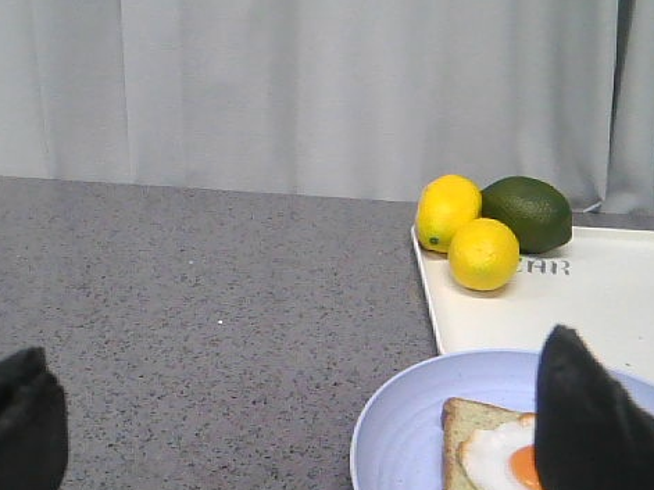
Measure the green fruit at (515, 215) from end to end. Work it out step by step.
Real size: about 7.8 cm
Edges: (482, 215), (571, 215)
Apparent size = 571 - 482 = 89 px
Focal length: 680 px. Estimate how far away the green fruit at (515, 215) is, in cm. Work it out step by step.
Distance = focal length * real size / apparent size = 680 * 7.8 / 89 = 59.6 cm
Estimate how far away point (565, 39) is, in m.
0.69
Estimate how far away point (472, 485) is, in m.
0.34
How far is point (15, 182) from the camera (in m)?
0.75
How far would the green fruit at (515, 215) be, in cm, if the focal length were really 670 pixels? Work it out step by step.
Distance = focal length * real size / apparent size = 670 * 7.8 / 89 = 58.7 cm
